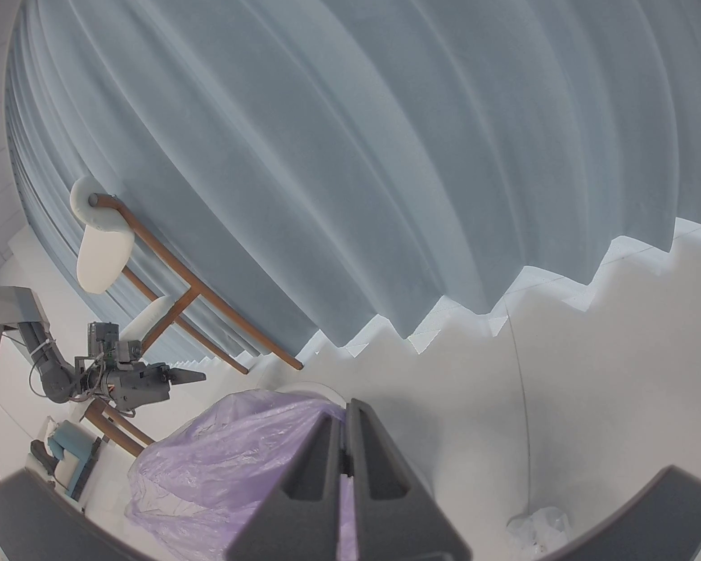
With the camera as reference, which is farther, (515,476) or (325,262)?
(325,262)

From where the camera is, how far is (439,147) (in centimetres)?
28.1

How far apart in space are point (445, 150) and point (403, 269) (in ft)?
0.745

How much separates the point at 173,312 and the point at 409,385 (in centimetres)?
58.2

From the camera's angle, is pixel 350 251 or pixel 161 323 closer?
pixel 350 251

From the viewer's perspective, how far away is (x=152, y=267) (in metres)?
0.648

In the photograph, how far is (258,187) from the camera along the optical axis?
1.465 feet

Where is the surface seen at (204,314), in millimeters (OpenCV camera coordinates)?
(-547, 123, 781)

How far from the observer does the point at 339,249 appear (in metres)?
0.394

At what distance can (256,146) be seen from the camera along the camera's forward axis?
31.4 cm

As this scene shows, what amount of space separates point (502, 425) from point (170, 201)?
2.649ft

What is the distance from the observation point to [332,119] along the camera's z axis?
34.0 centimetres

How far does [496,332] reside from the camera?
38.4 cm

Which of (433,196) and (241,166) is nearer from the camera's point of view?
(433,196)

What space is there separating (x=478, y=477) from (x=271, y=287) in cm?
60.3

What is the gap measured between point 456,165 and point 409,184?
7.4 centimetres

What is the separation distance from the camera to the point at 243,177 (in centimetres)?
43.0

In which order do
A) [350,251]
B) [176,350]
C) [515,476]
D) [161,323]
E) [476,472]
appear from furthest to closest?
[176,350] > [161,323] > [350,251] > [476,472] > [515,476]

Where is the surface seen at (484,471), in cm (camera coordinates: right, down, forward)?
(18.1, 25.4, 23.0)

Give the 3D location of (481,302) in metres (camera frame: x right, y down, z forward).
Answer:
(0.242, 0.039, 0.399)

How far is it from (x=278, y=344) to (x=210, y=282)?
0.261 meters

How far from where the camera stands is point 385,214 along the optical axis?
0.407 metres

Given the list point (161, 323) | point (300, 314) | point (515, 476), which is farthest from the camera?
point (300, 314)
